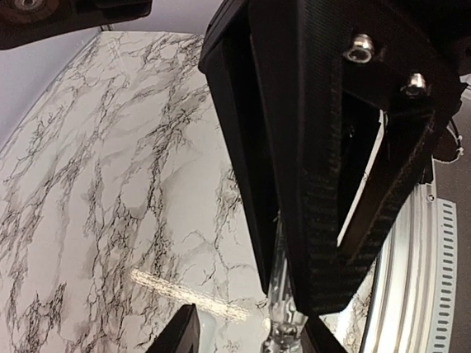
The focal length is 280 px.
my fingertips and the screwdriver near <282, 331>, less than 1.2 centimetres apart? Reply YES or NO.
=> NO.
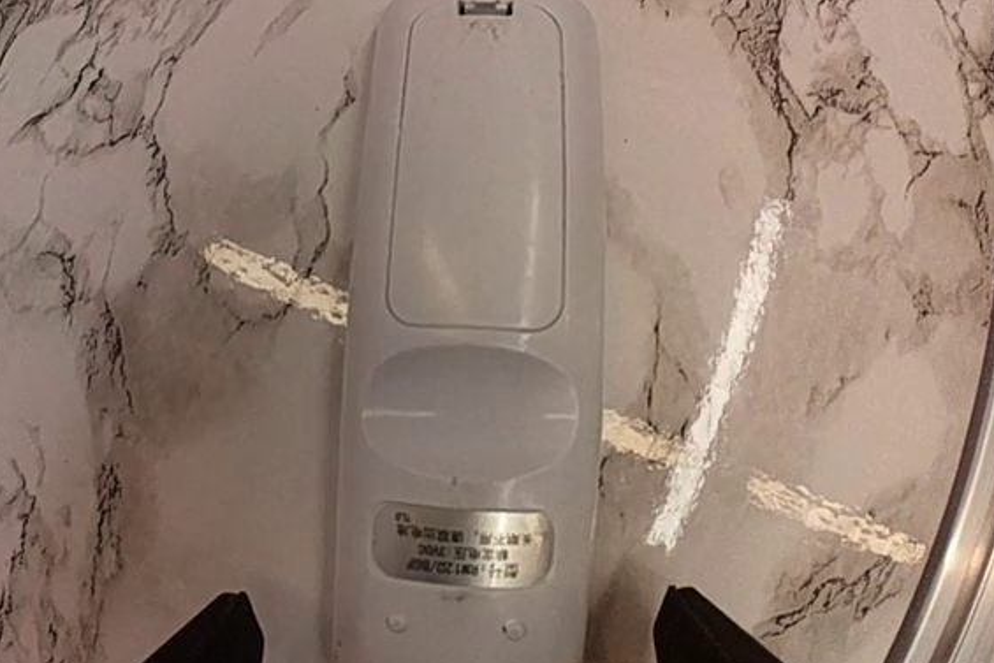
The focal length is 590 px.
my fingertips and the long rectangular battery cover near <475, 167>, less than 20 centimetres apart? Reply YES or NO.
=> YES.
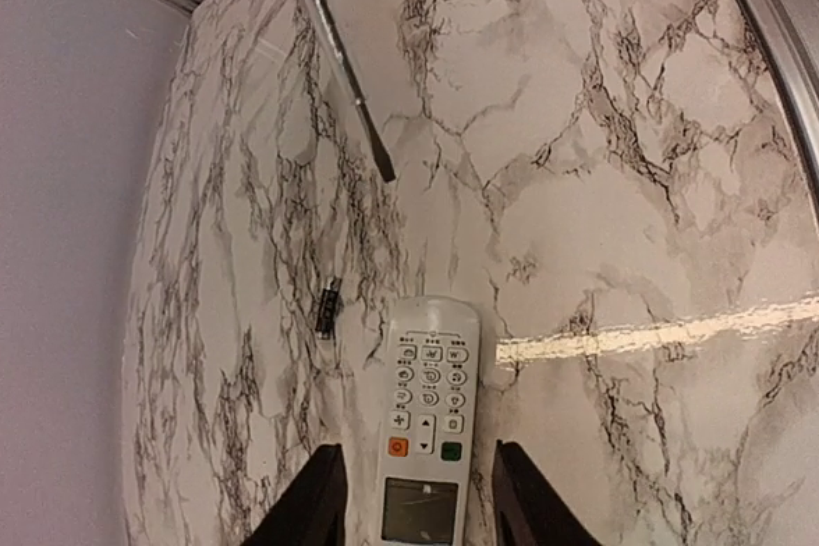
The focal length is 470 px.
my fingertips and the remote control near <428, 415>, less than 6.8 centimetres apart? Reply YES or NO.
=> NO.
